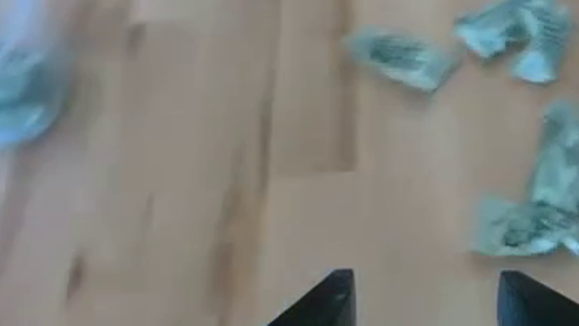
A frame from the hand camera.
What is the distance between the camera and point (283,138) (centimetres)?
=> 26.2
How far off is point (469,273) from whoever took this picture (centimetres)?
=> 20.5
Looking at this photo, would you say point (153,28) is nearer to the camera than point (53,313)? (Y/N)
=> N
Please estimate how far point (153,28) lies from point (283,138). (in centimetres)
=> 11.6
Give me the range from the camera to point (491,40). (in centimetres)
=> 25.5
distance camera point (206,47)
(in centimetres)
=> 30.5
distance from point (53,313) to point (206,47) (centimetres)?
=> 15.5
